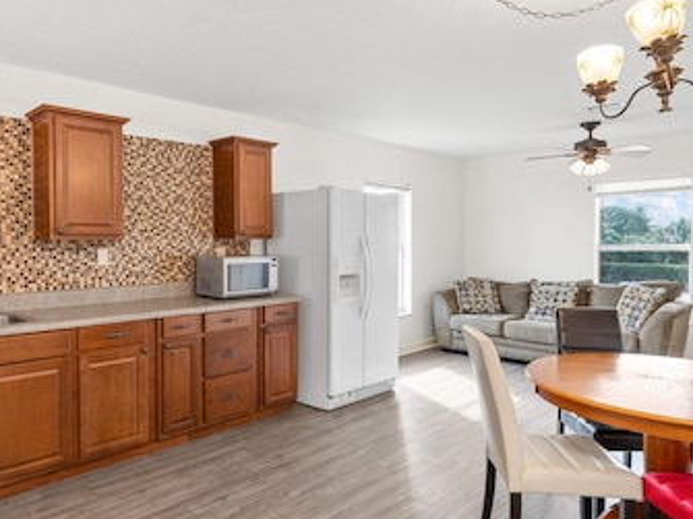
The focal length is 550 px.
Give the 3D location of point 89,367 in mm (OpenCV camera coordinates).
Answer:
(-1516, 631, 3106)

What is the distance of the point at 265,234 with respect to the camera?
15.1 feet

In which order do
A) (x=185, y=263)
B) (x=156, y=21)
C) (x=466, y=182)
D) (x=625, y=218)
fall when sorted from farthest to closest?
1. (x=466, y=182)
2. (x=625, y=218)
3. (x=185, y=263)
4. (x=156, y=21)

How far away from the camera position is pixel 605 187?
21.4 feet

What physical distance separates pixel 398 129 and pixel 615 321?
9.15 feet

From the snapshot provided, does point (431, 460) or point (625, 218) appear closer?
point (431, 460)

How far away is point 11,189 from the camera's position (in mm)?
3293

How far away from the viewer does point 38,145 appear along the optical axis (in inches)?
131

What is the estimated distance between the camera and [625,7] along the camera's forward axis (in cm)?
276

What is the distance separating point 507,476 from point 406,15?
2.18 metres

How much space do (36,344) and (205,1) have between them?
6.59 feet

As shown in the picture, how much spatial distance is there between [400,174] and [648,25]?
470 cm

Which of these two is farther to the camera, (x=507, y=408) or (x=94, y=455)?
(x=94, y=455)

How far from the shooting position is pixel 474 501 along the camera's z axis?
299 cm

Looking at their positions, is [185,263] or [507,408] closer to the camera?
[507,408]

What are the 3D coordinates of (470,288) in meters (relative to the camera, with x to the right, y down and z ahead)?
(1.49, 0.35, 6.96)

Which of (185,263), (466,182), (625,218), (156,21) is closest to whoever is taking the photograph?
(156,21)

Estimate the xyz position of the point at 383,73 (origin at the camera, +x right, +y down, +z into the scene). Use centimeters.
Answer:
(23, -125, 372)

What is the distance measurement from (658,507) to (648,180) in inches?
193

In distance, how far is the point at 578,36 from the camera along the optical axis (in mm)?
3137

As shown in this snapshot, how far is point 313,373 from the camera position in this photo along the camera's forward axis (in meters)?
4.49

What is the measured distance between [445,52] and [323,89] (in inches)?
41.2

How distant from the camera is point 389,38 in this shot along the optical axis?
10.1ft
